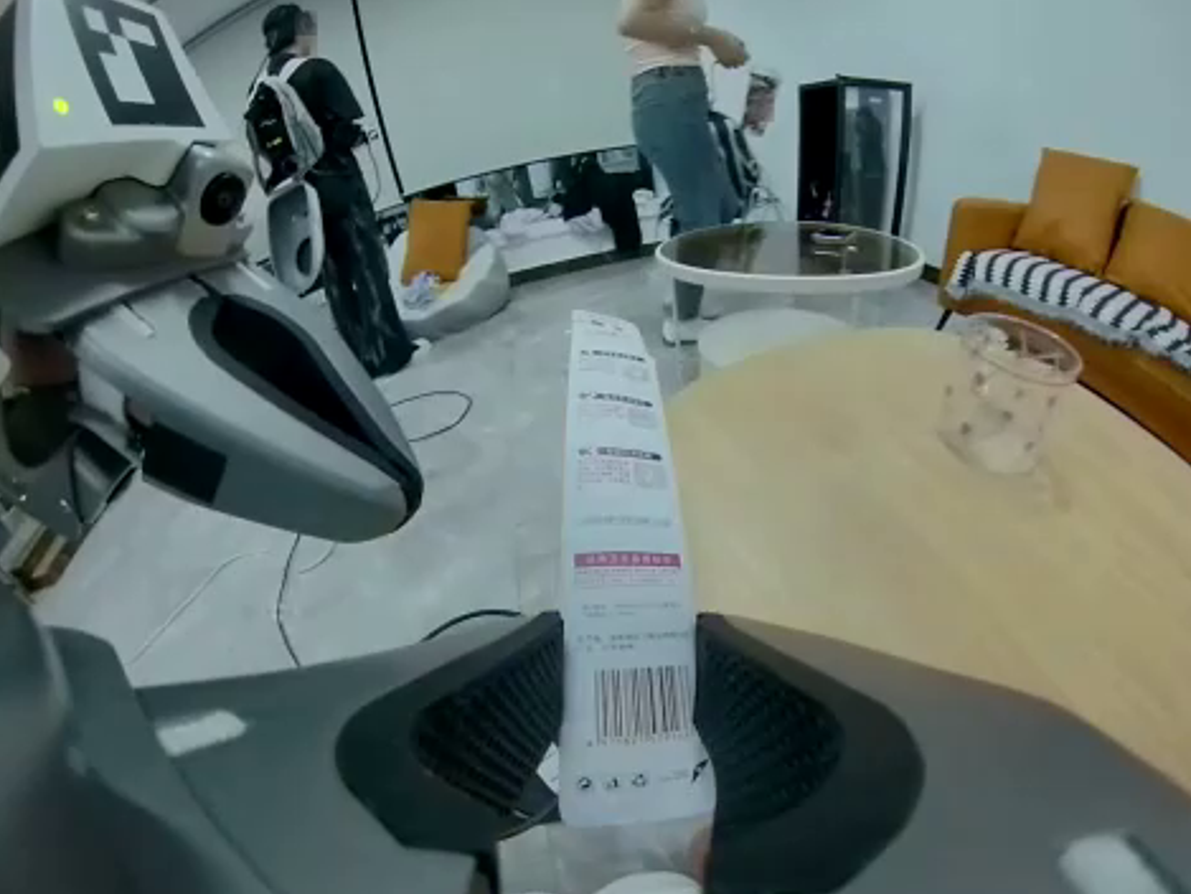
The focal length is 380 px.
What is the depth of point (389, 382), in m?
1.608
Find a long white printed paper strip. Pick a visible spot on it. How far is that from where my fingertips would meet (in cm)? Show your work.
Where the fingertips would meet: at (611, 614), depth ≈ 10.7 cm
Long white printed paper strip: at (633, 760), depth ≈ 8.7 cm
Forward = object depth − fingertip depth = 8.7 − 10.7 = -2.0 cm
Right of the fingertips ≈ 0.6 cm
Down from the fingertips ≈ 3.6 cm
Straight-line distance = √(forward² + right² + down²) = √((-2.0)² + 0.6² + 3.6²) = 4.2 cm
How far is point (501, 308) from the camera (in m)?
2.193
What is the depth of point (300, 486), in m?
0.081
